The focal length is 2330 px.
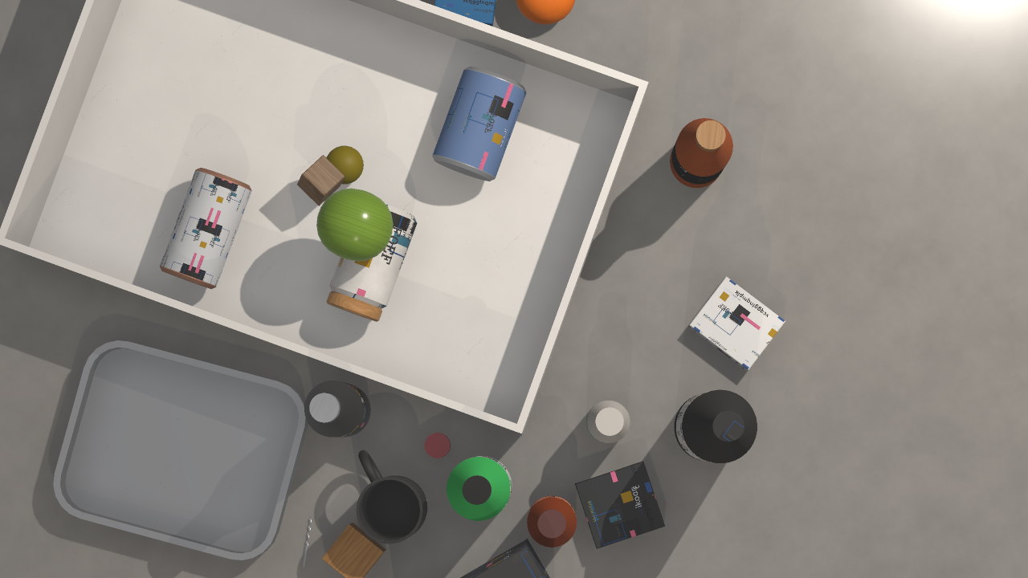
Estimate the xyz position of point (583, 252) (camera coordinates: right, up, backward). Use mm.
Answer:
(74, 39, -2485)

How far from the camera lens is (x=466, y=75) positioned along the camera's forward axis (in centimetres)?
255.8

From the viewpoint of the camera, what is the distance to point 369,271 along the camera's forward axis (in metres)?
2.538

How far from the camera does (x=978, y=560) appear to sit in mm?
2577

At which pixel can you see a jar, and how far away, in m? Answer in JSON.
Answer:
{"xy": [373, 274], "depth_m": 2.538}

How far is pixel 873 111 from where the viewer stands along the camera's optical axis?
2.610m

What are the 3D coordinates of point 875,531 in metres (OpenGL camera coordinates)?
(0.400, -0.268, -2.581)

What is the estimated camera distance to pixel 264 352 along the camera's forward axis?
2.603 metres

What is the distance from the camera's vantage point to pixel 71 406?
2.603 metres

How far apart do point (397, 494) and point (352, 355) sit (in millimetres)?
163

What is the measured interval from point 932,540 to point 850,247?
1.106 feet

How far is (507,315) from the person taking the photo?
259.9 cm

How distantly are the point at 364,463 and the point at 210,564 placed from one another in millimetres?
226

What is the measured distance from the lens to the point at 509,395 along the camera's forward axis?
2.593 meters

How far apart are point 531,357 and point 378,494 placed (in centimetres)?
22.7
